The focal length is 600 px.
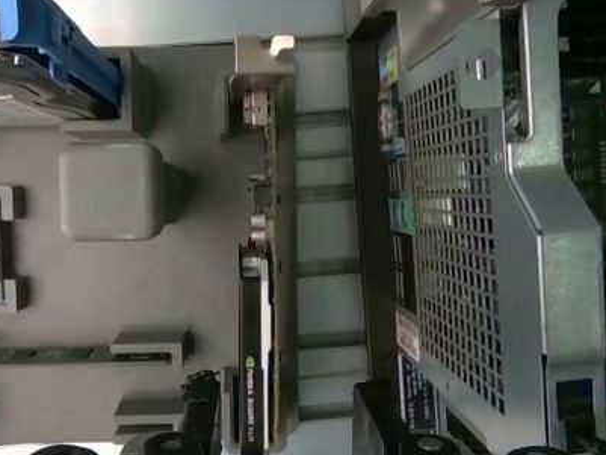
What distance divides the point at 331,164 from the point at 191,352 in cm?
12.6

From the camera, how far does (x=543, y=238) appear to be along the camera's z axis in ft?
0.52

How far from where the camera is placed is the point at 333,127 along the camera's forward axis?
0.32 m

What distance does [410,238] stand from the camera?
27.8cm

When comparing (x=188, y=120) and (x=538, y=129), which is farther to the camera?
(x=188, y=120)

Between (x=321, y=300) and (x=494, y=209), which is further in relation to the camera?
(x=321, y=300)

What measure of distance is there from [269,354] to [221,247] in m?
0.09

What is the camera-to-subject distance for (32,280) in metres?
0.30

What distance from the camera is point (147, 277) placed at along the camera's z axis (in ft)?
1.02

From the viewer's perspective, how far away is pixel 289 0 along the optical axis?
31.3 centimetres

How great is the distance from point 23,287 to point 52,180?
59 millimetres

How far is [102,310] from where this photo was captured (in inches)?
12.16

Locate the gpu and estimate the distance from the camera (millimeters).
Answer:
[260, 289], 239 millimeters

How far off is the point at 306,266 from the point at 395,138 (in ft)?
0.28

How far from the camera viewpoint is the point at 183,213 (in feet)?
1.02

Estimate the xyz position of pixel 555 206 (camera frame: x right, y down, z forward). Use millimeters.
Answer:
(67, -6, 163)

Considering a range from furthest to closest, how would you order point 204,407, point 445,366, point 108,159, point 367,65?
1. point 367,65
2. point 445,366
3. point 108,159
4. point 204,407

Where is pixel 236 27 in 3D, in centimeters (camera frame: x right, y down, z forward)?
(-3.6, -10.6, 31.2)
